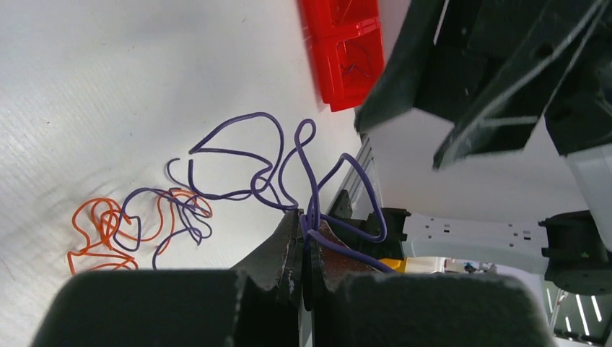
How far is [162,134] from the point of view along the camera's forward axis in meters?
0.28

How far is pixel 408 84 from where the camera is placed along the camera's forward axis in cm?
22.0

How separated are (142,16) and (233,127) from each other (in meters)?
0.14

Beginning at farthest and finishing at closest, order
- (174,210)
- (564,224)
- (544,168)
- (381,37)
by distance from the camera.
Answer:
(544,168) → (381,37) → (564,224) → (174,210)

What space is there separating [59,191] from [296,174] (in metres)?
0.32

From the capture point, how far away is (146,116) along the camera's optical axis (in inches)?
10.54

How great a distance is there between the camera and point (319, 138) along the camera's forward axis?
554 mm

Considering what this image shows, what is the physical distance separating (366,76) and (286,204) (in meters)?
0.34

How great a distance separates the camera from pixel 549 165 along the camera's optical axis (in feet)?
2.25

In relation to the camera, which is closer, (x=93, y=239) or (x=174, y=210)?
(x=93, y=239)

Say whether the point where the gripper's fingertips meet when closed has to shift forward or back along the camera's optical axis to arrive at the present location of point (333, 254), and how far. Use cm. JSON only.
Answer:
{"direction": "back", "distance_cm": 6.0}

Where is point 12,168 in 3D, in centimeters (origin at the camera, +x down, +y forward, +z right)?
(-0.5, 19.1, -18.4)

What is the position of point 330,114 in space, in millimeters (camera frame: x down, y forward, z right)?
(-117, 593, 37)

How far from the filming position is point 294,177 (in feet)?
1.59

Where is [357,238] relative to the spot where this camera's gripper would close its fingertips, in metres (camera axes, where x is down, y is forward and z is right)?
(0.092, 0.407, 0.085)

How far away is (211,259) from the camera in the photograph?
1.104 feet

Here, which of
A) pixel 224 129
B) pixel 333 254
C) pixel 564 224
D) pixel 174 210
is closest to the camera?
pixel 333 254

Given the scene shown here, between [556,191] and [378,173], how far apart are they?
41.4 cm

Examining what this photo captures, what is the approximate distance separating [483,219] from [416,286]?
93.1 cm

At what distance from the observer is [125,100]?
0.25 m

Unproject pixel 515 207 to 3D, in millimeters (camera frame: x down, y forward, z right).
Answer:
(76, 779, 515)

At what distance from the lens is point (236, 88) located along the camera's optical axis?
36.5 cm

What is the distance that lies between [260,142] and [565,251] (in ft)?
1.38

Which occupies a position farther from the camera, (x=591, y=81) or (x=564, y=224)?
(x=564, y=224)

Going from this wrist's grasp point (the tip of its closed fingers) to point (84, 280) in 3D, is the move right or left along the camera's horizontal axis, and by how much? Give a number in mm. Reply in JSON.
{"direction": "left", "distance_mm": 22}

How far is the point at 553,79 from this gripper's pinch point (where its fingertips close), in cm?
16.5

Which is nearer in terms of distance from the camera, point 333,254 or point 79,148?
point 333,254
